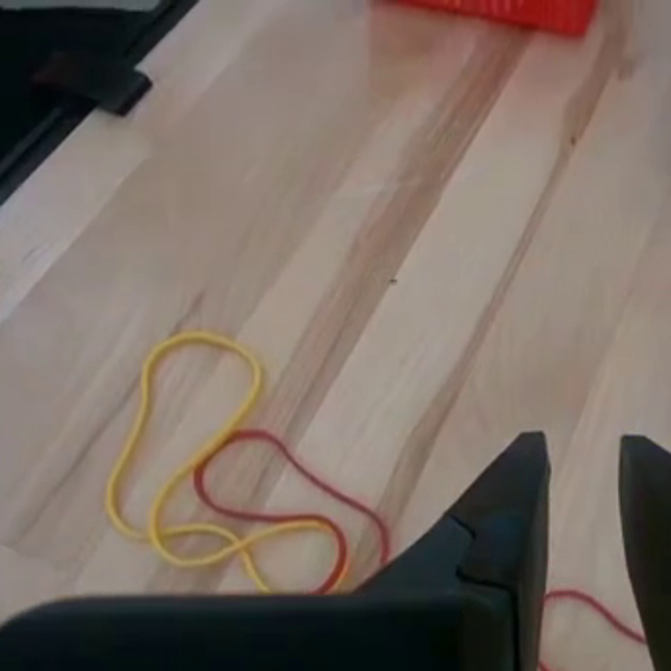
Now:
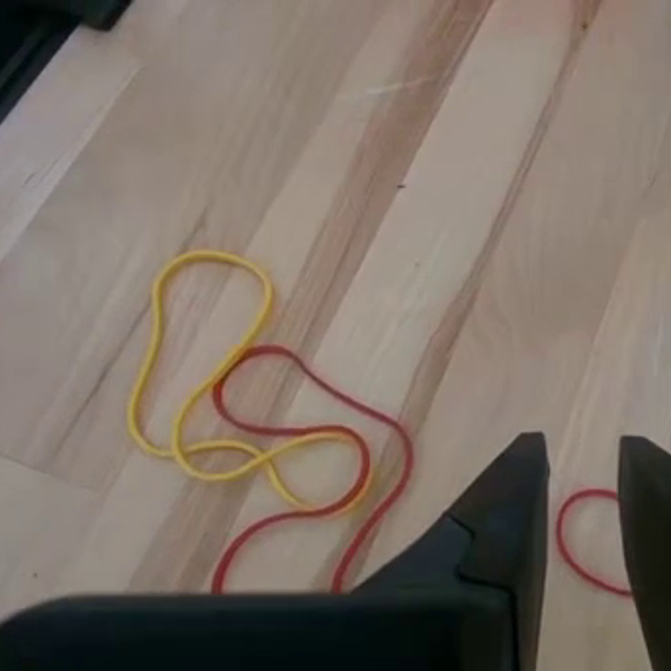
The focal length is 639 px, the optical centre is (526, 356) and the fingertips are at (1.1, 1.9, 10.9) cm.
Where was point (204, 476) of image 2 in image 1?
[178, 561]
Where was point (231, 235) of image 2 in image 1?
[225, 319]
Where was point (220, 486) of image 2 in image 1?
[193, 572]
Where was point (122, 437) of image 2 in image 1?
[99, 514]
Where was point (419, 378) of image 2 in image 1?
[400, 470]
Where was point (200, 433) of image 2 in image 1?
[178, 515]
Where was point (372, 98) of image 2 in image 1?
[371, 196]
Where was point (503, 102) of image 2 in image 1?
[494, 207]
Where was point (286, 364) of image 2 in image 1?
[270, 450]
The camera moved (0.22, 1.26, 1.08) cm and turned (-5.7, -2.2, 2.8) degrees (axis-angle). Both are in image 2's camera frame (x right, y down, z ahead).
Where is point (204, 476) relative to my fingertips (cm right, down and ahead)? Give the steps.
Match in image 1: (178, 561)
Lens distortion: small
Corrected for the turn = (178, 561) rotated by (5.7, 2.2, -2.8) degrees = (226, 505)
Shift in y = 505 - 476 = 29 px
Pixels from centre = 505 - 356 = 149 px
Depth = (focal length × move down - pixels from centre × move ahead) / shift = (639 × 1.26 - 149 × 1.08) / 29 = (805.14 - 160.92) / 29 = 644.22 / 29 = 22.2 cm
Right of the camera = (x - centre x) × depth / focal length = (204 - 526) × 22.2 / 639 = -11.2 cm
Down from the camera = (y - centre y) × depth / focal length = (476 - 356) × 22.2 / 639 = 4.2 cm
Offset = (right, down, depth) - fingertips = (-11.2, 4.2, 22.2) - (1.1, 1.9, 10.9) = (-12.3, 2.3, 11.3) cm
Between the fingers? no
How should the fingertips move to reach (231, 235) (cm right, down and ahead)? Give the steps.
Match in image 1: (225, 319)
Lens distortion: small
Corrected for the turn = (225, 319) rotated by (5.7, 2.2, -2.8) degrees = (249, 270)
Shift in y = 270 - 235 = 35 px
Pixels from centre = 270 - 356 = -86 px
Depth = (focal length × move down - pixels from centre × move ahead) / shift = (639 × 1.26 - (-86) × 1.08) / 35 = (805.14 - (-92.88)) / 35 = 898.02 / 35 = 25.7 cm
Right of the camera = (x - centre x) × depth / focal length = (231 - 526) × 25.7 / 639 = -11.9 cm
Down from the camera = (y - centre y) × depth / focal length = (235 - 356) × 25.7 / 639 = -4.9 cm
Offset = (right, down, depth) - fingertips = (-11.9, -4.9, 25.7) - (1.1, 1.9, 10.9) = (-13.0, -6.8, 14.8) cm
Between the fingers? no
